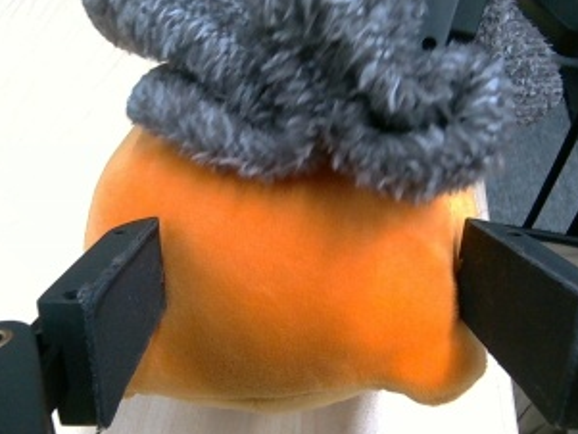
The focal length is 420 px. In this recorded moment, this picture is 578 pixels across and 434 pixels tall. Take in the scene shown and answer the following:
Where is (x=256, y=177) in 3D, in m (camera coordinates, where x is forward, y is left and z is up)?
(0.081, 0.006, 0.008)

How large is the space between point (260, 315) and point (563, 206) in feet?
3.863

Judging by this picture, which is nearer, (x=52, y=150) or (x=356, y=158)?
(x=356, y=158)

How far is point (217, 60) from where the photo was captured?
0.086 metres

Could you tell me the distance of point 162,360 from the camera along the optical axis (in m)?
0.094

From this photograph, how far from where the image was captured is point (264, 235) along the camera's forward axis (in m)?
0.083

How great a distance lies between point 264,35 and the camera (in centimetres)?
8.0

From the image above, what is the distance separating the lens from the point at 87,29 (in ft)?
1.051

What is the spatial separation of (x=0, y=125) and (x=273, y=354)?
26.7 centimetres

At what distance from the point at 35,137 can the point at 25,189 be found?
4.2 centimetres

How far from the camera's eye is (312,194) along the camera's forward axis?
82 mm

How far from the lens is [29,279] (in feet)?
0.658

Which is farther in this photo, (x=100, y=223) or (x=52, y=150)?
(x=52, y=150)

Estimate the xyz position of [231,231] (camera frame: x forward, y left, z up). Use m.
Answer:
(0.085, 0.012, -0.003)

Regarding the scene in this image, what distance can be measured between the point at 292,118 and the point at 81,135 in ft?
0.721

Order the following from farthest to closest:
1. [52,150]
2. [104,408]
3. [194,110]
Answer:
1. [52,150]
2. [194,110]
3. [104,408]

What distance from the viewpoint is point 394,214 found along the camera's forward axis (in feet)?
0.271

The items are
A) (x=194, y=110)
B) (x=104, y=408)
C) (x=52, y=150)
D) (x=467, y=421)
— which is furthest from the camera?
(x=52, y=150)

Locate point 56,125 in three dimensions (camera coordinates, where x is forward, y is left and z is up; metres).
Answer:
(0.260, 0.149, 0.059)

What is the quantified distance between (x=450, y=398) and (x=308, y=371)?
33mm

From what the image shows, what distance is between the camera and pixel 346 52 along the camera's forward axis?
0.236 feet

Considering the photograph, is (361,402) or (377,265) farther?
(361,402)

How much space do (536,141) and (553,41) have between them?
102.9cm
